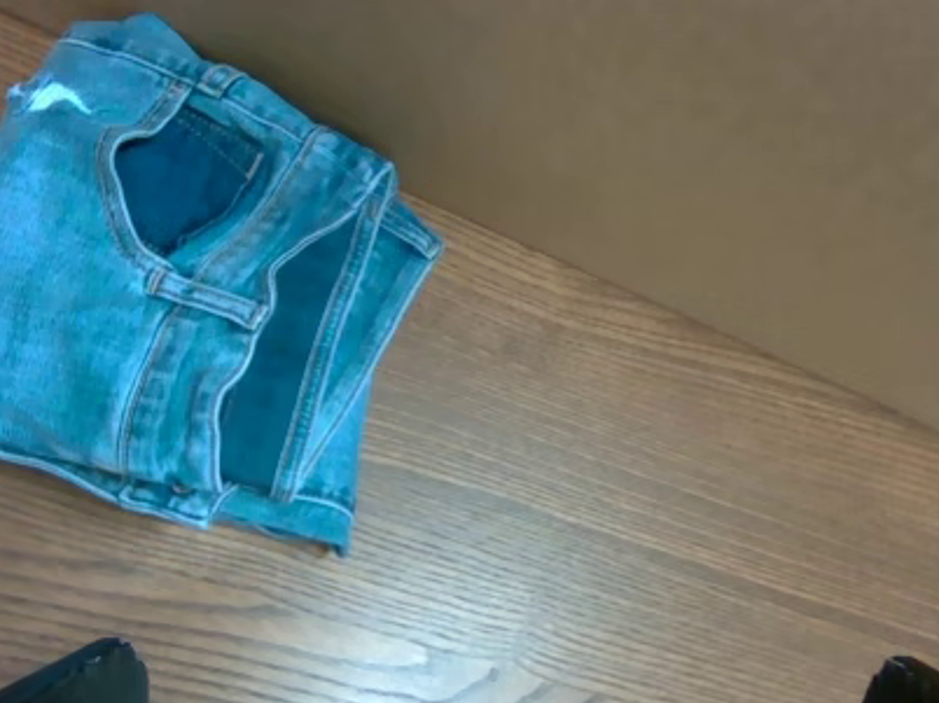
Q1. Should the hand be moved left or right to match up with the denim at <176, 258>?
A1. left

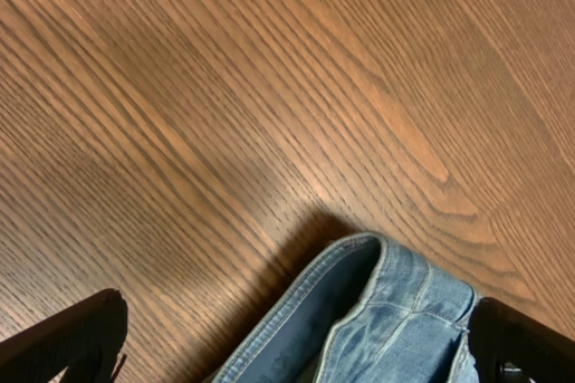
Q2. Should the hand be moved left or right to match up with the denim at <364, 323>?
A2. right

